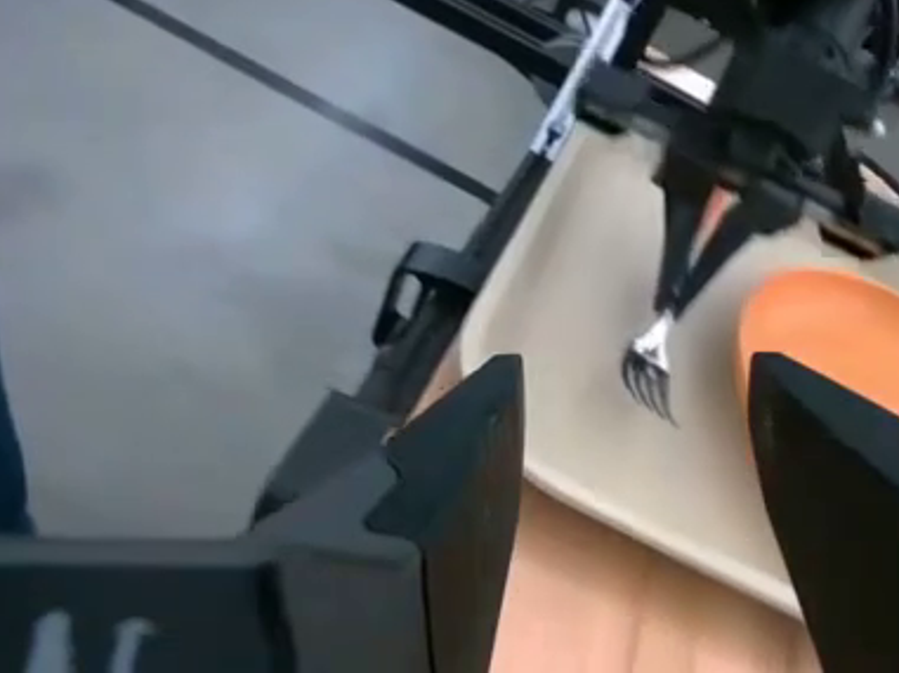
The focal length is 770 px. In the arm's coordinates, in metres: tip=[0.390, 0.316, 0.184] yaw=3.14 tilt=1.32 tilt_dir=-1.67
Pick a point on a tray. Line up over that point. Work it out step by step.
Tray: at (654, 475)
Where the gripper would land: below the picture
Error right in the picture ~ 0.094 m
Error up in the picture ~ 0.133 m
Picture right, in the arm's axes = (cos(yaw), sin(yaw)) = (cos(3.14), sin(3.14)) = (-1.000, 0.002)
Picture up, in the arm's axes = (-sin(yaw), cos(yaw)) = (-0.002, -1.000)
Move = error right * picture right + error up * picture up = 0.094 * (-1.000, 0.002) + 0.133 * (-0.002, -1.000) = (-0.094, -0.133) m
New position = tip + move = (0.390, 0.316) + (-0.094, -0.133) = (0.296, 0.183) m
Length of the move = sqrt((-0.094)**2 + (-0.133)**2) = 0.163 m
Already lined up (within 0.02 m)? 0.163 >= 0.02, so no
